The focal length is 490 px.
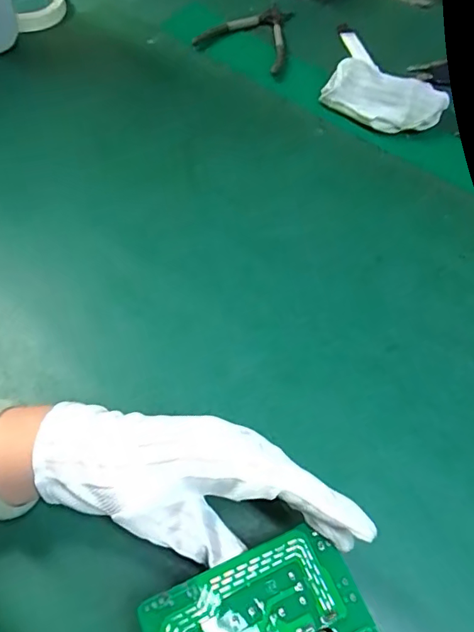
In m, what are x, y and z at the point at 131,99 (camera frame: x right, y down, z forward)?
(-0.116, -0.238, 0.541)

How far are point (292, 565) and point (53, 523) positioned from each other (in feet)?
0.508

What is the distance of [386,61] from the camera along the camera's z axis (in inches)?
26.54

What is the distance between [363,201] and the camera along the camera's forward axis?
489mm

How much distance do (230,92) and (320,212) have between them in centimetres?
19.1

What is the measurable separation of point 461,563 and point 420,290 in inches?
8.48

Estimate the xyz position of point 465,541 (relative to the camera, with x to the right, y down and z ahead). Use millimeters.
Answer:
(154, 152, 331)

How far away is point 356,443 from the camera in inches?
14.05

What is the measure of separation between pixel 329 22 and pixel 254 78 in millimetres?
171

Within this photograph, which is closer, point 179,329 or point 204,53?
point 179,329

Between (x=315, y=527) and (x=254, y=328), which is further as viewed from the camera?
(x=254, y=328)

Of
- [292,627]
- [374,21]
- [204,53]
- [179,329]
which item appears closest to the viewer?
[292,627]

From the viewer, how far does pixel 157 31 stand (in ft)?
1.989

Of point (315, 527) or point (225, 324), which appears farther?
point (225, 324)

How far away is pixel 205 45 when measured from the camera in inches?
23.41

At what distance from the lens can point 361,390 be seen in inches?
15.00

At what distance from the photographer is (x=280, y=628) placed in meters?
0.251

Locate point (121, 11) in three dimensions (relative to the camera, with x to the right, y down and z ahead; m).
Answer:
(-0.145, -0.382, 0.617)

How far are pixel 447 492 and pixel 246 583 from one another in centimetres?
16.8

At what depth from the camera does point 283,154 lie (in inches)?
19.97

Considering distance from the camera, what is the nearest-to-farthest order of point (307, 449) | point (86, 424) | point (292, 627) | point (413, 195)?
1. point (292, 627)
2. point (86, 424)
3. point (307, 449)
4. point (413, 195)

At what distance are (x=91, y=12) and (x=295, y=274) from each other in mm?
450

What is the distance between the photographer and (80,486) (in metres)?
0.267
